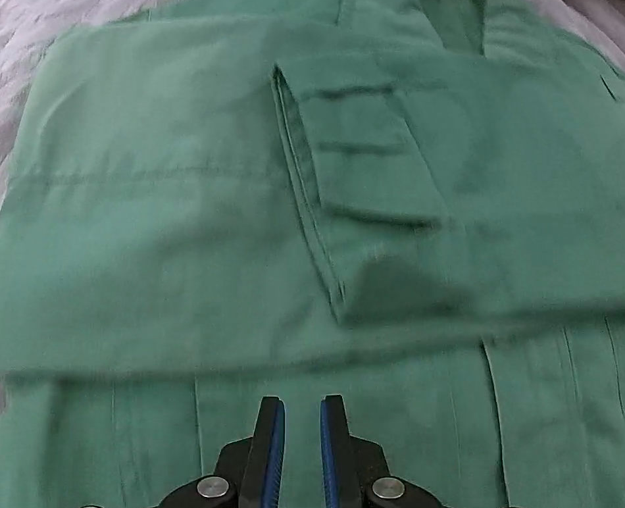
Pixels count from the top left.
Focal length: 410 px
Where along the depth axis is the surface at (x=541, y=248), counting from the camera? 20.7 centimetres
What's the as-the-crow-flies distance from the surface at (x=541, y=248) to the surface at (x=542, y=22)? 22.9 centimetres
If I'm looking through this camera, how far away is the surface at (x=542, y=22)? 27.6 centimetres
